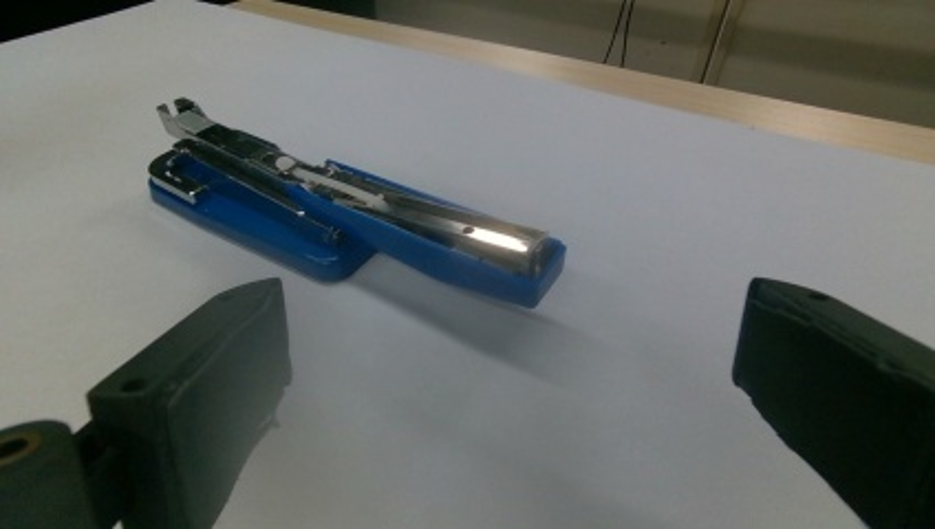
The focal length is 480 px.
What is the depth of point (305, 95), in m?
0.331
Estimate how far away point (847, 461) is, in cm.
6.7
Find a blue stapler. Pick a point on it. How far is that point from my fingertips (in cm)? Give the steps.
Where the fingertips would meet: pixel (504, 291), depth ≈ 11.2 cm
Blue stapler: pixel (323, 214), depth ≈ 19.3 cm
Ahead = object depth − fingertip depth = 19.3 − 11.2 = 8.1 cm
Right of the fingertips ≈ -6.7 cm
Down from the fingertips ≈ -2.6 cm
Total distance = √(ahead² + right² + down²) = √(8.1² + (-6.7)² + (-2.6)²) = 10.8 cm
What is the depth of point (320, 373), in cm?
16.6
